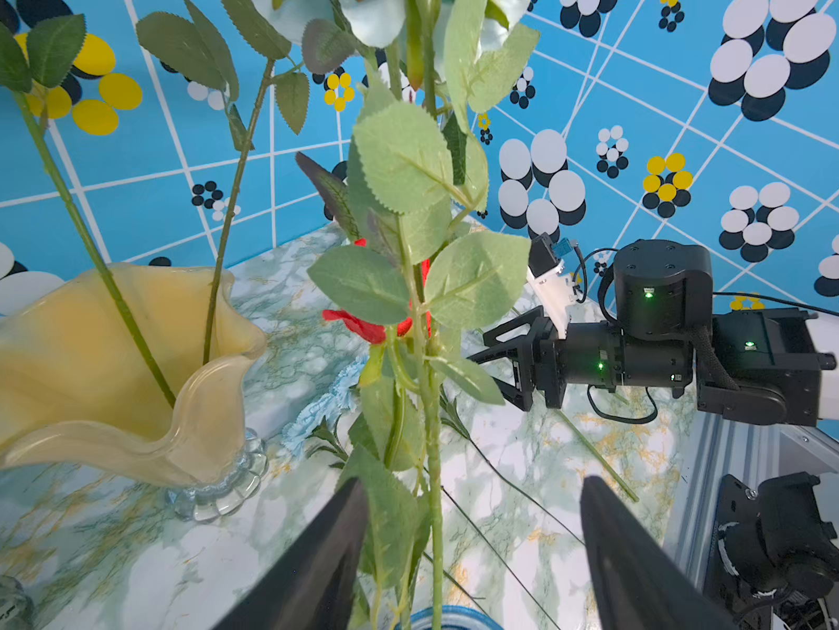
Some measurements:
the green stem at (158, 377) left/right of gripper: left
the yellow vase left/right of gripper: left
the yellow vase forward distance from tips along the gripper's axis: 11 centimetres
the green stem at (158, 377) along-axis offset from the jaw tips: 16 centimetres
